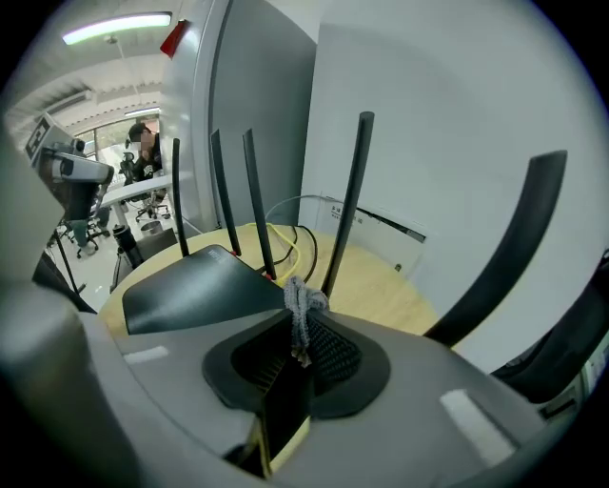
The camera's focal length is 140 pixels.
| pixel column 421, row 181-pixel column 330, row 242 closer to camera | pixel column 421, row 181 |
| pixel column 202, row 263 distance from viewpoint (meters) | 0.18 |
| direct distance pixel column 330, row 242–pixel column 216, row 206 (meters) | 0.34 |
